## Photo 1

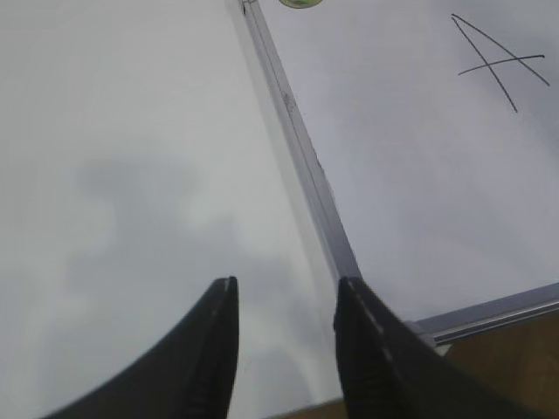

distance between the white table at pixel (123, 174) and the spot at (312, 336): 23 centimetres.
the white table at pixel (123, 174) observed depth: 41 centimetres.
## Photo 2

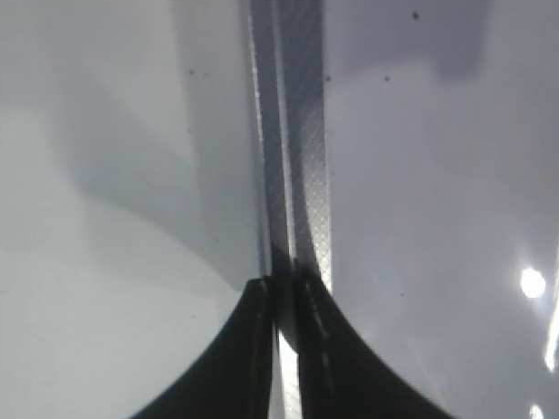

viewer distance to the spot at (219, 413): 6 centimetres.
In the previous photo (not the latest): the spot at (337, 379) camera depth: 32 centimetres.
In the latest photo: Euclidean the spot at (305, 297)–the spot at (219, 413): 4 centimetres.
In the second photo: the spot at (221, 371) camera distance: 8 centimetres.
